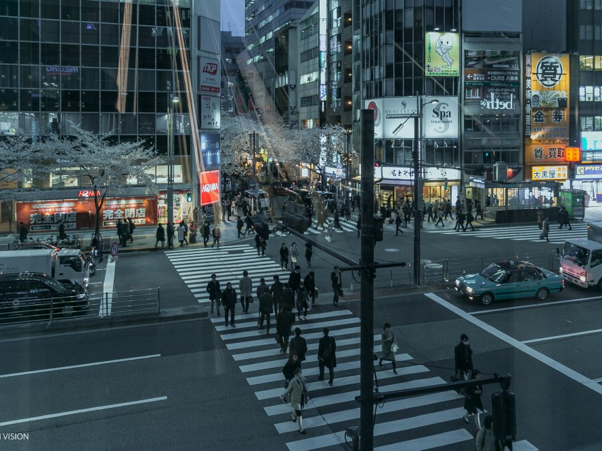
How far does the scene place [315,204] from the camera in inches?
1821

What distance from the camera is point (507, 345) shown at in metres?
16.6

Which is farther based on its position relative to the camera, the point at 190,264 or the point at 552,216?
the point at 552,216

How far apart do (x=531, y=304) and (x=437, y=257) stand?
29.8 ft

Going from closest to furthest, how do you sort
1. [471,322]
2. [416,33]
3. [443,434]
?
[443,434]
[471,322]
[416,33]

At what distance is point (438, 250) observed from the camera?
1275 inches

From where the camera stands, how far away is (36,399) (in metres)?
12.9

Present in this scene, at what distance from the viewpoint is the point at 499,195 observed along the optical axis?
4647 cm

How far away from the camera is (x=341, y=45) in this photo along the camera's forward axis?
74.7 metres

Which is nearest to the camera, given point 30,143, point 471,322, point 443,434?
point 443,434

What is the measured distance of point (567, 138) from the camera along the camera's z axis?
5499 cm

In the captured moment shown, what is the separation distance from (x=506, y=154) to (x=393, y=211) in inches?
528

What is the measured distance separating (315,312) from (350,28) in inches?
2345

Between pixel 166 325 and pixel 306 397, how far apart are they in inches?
321

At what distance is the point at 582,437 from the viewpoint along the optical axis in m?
11.1

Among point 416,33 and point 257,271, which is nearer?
point 257,271

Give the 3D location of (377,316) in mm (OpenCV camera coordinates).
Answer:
(2584, 3088, 19677)

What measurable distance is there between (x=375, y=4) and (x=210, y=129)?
24106 mm

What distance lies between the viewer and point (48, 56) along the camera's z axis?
131 ft

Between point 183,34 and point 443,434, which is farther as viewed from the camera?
point 183,34

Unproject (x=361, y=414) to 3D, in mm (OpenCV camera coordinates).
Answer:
(857, 2666, 8192)

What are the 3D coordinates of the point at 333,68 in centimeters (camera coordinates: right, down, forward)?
(440, -2125, 7886)

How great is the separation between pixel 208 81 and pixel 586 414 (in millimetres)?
34716
